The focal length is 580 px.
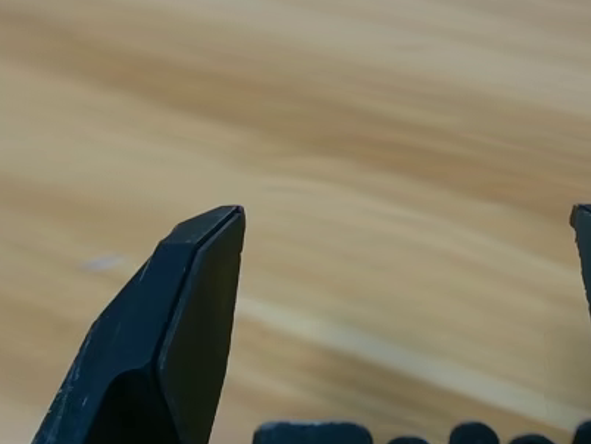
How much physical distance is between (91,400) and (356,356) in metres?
0.125

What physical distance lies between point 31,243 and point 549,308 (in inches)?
7.43

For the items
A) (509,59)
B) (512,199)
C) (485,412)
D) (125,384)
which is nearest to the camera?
(125,384)

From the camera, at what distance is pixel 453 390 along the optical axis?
7.16 inches

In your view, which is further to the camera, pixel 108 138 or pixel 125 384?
pixel 108 138

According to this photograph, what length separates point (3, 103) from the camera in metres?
0.266

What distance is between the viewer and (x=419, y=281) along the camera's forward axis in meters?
0.204

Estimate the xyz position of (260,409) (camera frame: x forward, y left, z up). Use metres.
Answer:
(0.183, 0.010, -0.058)

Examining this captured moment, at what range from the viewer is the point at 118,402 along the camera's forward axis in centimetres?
8.0

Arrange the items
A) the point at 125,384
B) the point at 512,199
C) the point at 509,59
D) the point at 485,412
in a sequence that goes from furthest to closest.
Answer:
1. the point at 509,59
2. the point at 512,199
3. the point at 485,412
4. the point at 125,384

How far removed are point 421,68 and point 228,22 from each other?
0.326 feet

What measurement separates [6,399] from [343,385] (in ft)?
0.347

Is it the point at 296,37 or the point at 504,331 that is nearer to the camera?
the point at 504,331

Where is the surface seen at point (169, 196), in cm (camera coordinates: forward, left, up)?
(23.2, 4.9, 1.0)

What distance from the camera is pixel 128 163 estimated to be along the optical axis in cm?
24.2

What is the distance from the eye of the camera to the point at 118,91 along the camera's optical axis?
26.6 centimetres

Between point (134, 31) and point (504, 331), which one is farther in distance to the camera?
point (134, 31)

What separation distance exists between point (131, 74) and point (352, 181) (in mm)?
119

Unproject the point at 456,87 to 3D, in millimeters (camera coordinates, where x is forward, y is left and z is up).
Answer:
(257, -74, 61)

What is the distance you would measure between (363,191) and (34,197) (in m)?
0.129

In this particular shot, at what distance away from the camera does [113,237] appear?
22.3cm

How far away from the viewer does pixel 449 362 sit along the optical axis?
0.187 m

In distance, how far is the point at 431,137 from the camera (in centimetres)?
24.1
